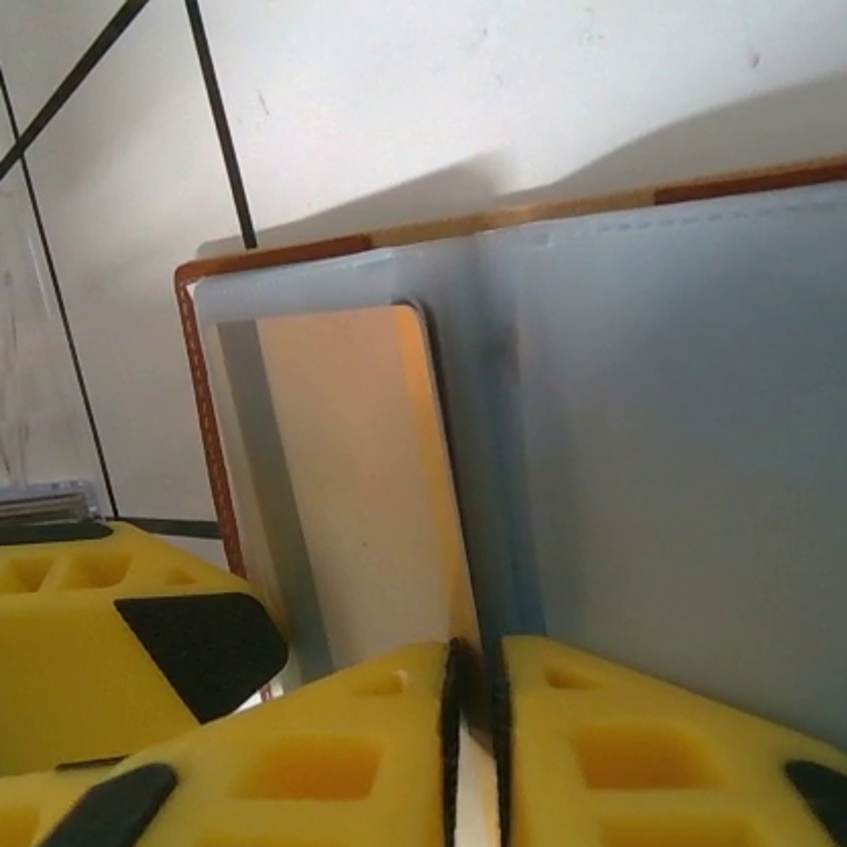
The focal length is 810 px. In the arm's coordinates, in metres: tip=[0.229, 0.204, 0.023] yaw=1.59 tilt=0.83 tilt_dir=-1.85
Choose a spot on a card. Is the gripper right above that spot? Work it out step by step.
Card: pixel (349, 479)
Where the gripper would land: (551, 638)
Offset right in the picture ≈ -0.022 m
Offset up in the picture ≈ 0.019 m
Picture right, in the arm's axes = (cos(yaw), sin(yaw)) = (cos(1.59), sin(1.59)) = (-0.019, 1.000)
Picture up, in the arm's axes = (-sin(yaw), cos(yaw)) = (-1.000, -0.019)
Move = offset right × picture right + offset up × picture up = -0.022 × (-0.019, 1.000) + 0.019 × (-1.000, -0.019) = (-0.019, -0.022) m
Target = tip + move = (0.229, 0.204) + (-0.019, -0.022) = (0.210, 0.182) m
Distance to move = √((-0.019)² + (-0.022)²) = 0.029 m
Lined up (within 0.02 m)? 0.029 ≥ 0.02, so no
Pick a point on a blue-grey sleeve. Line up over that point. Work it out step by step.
Blue-grey sleeve: pixel (766, 479)
Where the gripper would land: (551, 638)
Offset right in the picture ≈ 0.032 m
Offset up in the picture ≈ 0.032 m
Picture right, in the arm's axes = (cos(yaw), sin(yaw)) = (cos(1.59), sin(1.59)) = (-0.019, 1.000)
Picture up, in the arm's axes = (-sin(yaw), cos(yaw)) = (-1.000, -0.019)
Move = offset right × picture right + offset up × picture up = 0.032 × (-0.019, 1.000) + 0.032 × (-1.000, -0.019) = (-0.033, 0.031) m
Target = tip + move = (0.229, 0.204) + (-0.033, 0.031) = (0.196, 0.235) m
Distance to move = √((-0.033)² + 0.031²) = 0.045 m
Lined up before the move (within 0.02 m)? 0.045 ≥ 0.02, so no
